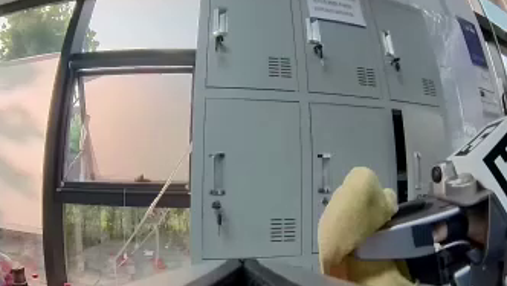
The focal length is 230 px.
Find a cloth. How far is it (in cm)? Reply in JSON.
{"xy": [364, 217], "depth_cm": 15.8}
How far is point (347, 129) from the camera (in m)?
0.630
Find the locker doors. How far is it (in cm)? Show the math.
Pixel: (255, 149)
Endpoints: (205, 177), (300, 177)
Size in pixels = 300 − 205 = 95 px
Physical size ≈ 25.0 cm
Distance = focal length × physical size ÷ size in pixels = 230 × 25.0 ÷ 95 = 60.5 cm
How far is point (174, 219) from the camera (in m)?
1.331
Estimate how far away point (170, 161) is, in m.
1.352
